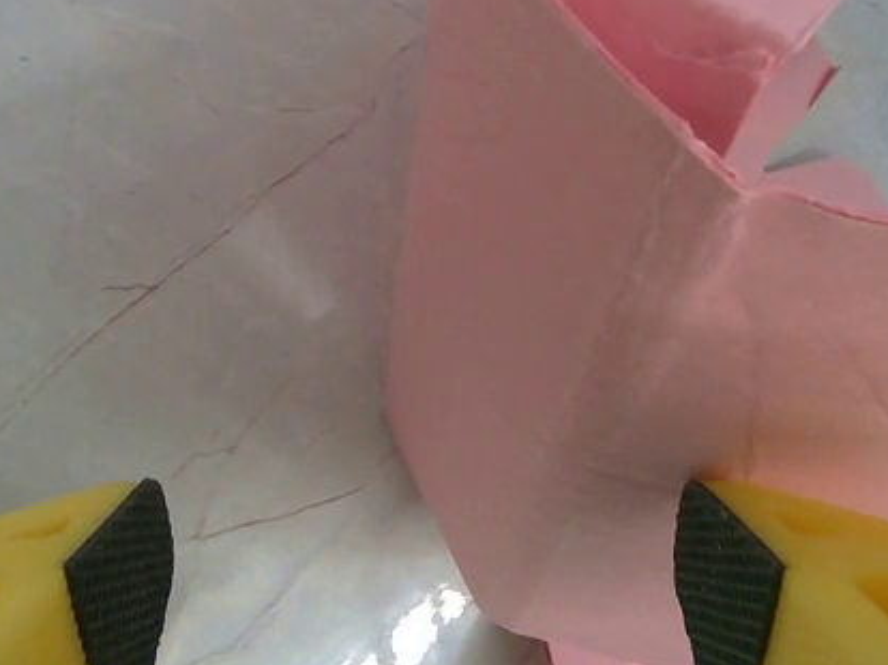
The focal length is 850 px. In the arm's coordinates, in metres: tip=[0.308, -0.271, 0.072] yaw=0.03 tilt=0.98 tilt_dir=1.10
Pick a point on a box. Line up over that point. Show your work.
Box: at (597, 314)
Where the gripper would land: (223, 528)
Offset right in the image ≈ 0.005 m
Offset up in the image ≈ 0.020 m
Image right, in the arm's axes = (cos(yaw), sin(yaw)) = (cos(0.03), sin(0.03)) = (1.000, 0.030)
Image up, in the arm's axes = (-sin(yaw), cos(yaw)) = (-0.030, 1.000)
Move = offset right * image right + offset up * image up = 0.005 * (1.000, 0.030) + 0.020 * (-0.030, 1.000) = (0.004, 0.020) m
Goal = tip + move = (0.308, -0.271) + (0.004, 0.020) = (0.312, -0.251) m
Distance to move = sqrt(0.004^2 + 0.020^2) = 0.02040 m
Lined up before moving (within 0.02 m)? 0.02040 >= 0.02, so no
